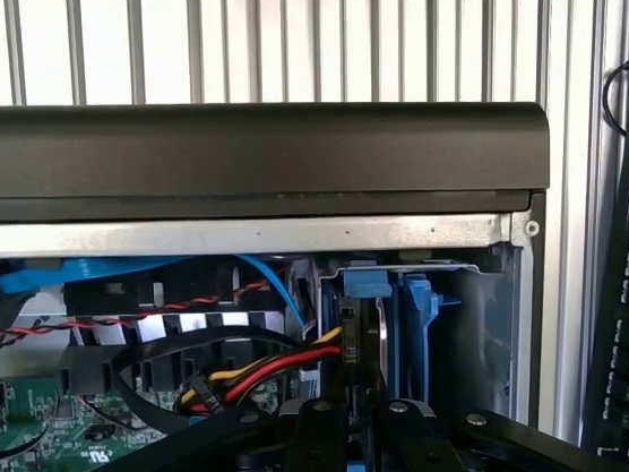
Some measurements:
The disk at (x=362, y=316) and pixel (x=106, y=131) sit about 10.8 cm from each other.
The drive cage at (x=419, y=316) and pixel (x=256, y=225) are 8.7 cm apart.
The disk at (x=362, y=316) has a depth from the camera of 16.6 cm.
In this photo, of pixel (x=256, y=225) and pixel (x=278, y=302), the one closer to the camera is pixel (x=256, y=225).
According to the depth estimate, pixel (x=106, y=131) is 14.1 cm from the camera.
